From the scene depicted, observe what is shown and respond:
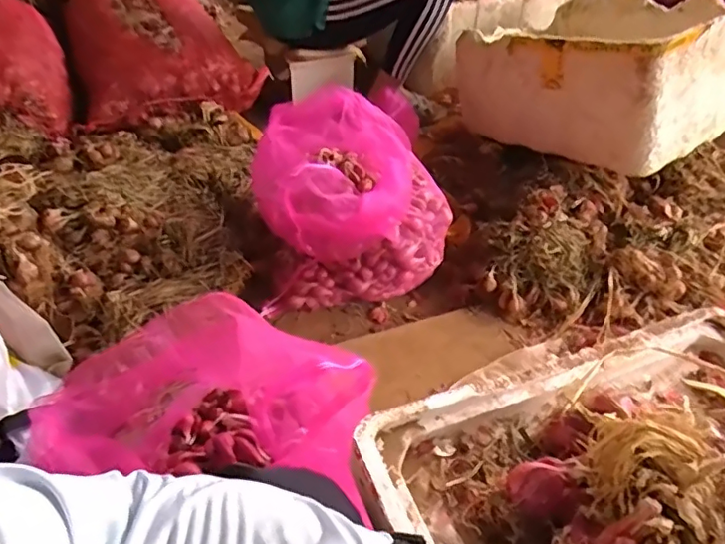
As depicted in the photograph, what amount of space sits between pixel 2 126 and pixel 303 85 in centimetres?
73.7

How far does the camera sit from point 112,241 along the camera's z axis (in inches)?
39.73

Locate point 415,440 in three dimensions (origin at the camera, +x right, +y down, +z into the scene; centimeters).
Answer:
(4.3, 13.7, 45.9)

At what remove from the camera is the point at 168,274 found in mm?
1048

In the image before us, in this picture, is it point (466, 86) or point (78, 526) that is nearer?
point (78, 526)

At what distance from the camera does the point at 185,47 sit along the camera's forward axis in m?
1.38

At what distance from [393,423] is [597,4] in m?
1.50

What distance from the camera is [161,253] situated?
3.386ft

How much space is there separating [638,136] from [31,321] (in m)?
1.19

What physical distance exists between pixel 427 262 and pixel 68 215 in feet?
2.15

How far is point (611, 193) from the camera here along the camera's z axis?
1.27 metres

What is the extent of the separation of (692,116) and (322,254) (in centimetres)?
86.2

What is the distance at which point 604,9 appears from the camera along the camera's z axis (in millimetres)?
1509

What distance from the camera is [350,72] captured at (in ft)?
5.32

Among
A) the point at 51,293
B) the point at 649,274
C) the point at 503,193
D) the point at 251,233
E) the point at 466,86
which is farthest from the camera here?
the point at 466,86

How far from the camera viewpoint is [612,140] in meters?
1.24

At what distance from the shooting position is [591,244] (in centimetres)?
115.3

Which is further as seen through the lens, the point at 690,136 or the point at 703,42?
the point at 690,136

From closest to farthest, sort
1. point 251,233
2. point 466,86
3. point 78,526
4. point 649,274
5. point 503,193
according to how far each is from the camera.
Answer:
point 78,526
point 649,274
point 251,233
point 503,193
point 466,86

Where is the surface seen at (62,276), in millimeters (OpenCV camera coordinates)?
(-518, 8, 976)

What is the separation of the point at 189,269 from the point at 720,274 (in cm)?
104.2

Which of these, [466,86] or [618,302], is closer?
[618,302]

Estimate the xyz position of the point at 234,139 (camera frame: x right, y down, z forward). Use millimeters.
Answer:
(-294, -303, 1302)
